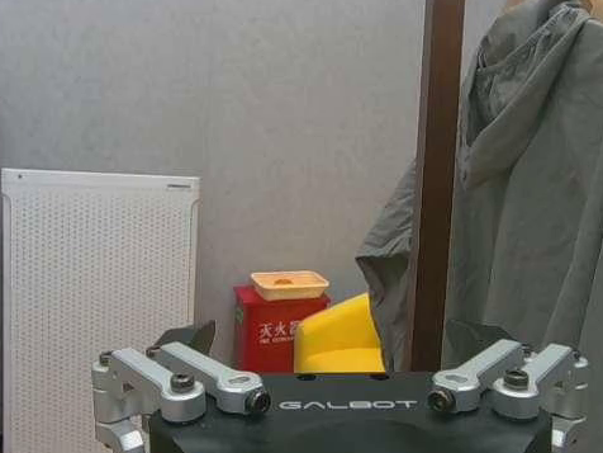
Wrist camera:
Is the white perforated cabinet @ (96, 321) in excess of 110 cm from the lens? yes
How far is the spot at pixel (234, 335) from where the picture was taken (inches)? 77.6
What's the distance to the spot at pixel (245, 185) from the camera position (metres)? 2.028
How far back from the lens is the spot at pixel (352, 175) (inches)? 85.5
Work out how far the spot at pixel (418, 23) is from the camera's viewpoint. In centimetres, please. 216.4
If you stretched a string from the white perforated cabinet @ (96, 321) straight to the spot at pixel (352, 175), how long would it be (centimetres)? 117.6
